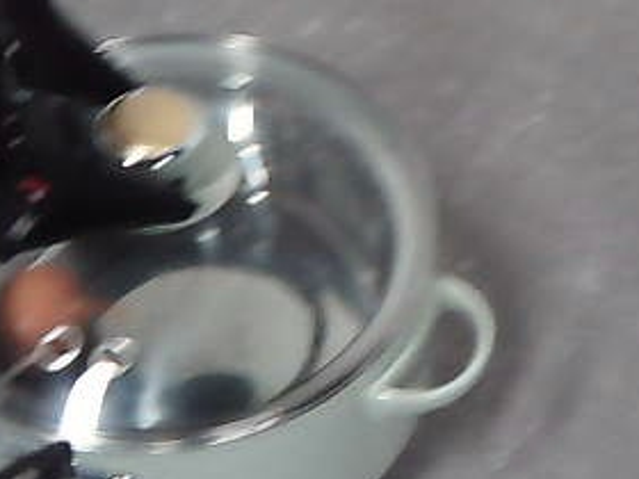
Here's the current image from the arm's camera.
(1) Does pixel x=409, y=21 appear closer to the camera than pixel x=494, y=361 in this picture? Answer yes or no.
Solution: no
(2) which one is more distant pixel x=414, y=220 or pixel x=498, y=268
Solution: I'd go with pixel x=498, y=268.
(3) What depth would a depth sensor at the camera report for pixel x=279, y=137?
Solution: The camera is 53.5cm from pixel x=279, y=137.
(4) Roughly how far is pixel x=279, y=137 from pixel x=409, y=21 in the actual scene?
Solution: ~26.6cm
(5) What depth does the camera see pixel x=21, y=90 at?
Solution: About 41.8cm from the camera.
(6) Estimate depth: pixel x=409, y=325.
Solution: The depth is 43.8cm.
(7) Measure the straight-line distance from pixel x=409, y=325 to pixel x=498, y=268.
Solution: Close to 19.2cm.
